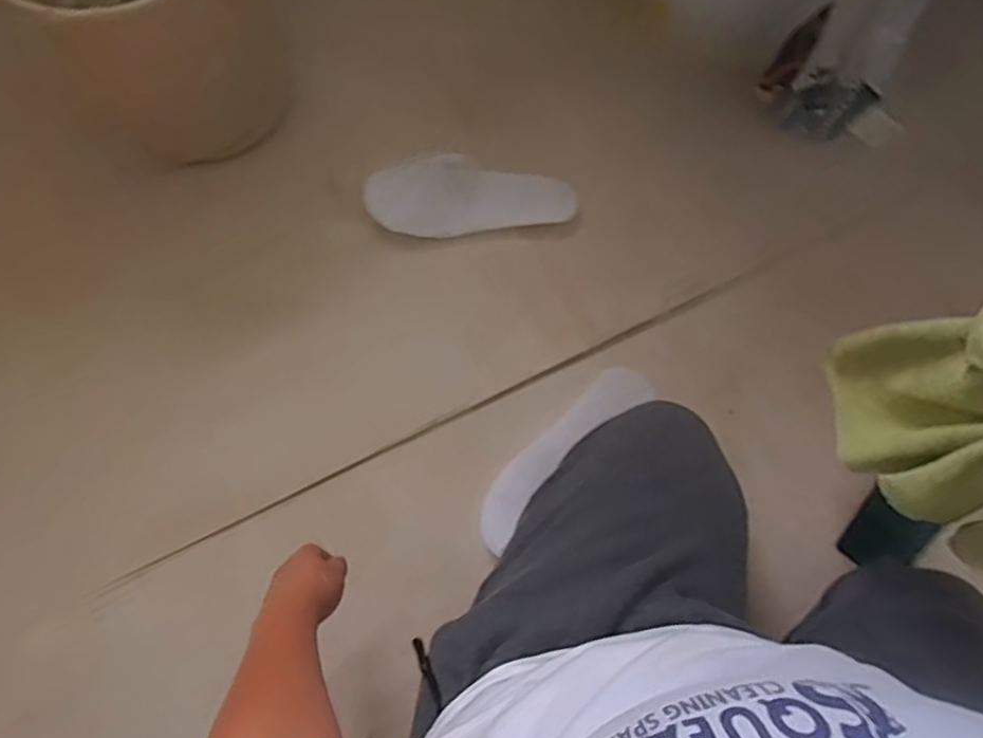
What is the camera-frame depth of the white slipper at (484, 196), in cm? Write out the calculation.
Opposite edges: (365, 208), (566, 183)
True size across the view ≈ 24.7 cm
Size in the image = √((566 - 365)² + (208 - 183)²) = 203 px
Focal length ≈ 680 px
Depth = focal length × true size / size in the image = 680 × 24.7 / 203 = 82.7 cm
